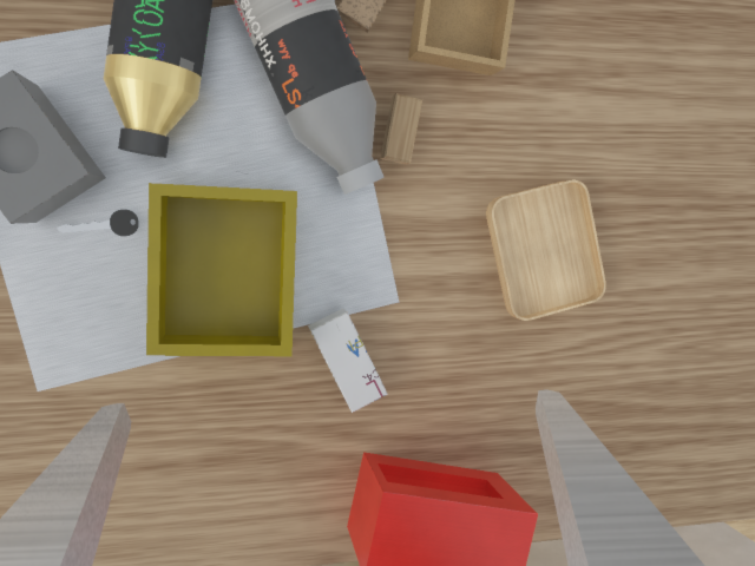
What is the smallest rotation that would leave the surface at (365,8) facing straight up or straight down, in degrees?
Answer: 0 degrees
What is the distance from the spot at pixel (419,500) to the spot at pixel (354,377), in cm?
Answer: 9.7 cm
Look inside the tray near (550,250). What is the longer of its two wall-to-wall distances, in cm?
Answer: 9.4 cm
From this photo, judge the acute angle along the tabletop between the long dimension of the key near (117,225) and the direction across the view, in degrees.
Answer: 4 degrees
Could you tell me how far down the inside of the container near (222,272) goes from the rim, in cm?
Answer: 3.7 cm
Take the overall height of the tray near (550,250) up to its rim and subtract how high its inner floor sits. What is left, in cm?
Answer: 1.1 cm
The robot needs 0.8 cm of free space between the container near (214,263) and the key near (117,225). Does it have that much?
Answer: Yes
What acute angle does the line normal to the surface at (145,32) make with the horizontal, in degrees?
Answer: 83 degrees
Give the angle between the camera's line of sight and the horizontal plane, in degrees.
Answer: 78 degrees
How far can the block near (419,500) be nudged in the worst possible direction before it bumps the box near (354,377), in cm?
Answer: 4.0 cm
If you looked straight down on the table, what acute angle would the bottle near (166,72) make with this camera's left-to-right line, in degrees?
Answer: 80 degrees
